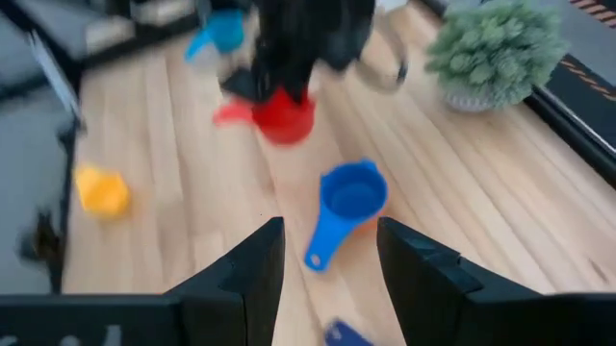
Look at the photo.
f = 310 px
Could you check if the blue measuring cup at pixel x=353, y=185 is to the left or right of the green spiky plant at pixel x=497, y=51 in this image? Left.
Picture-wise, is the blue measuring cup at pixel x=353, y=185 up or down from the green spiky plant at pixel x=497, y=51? Down.
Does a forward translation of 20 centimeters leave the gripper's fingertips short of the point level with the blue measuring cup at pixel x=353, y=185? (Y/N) Y.
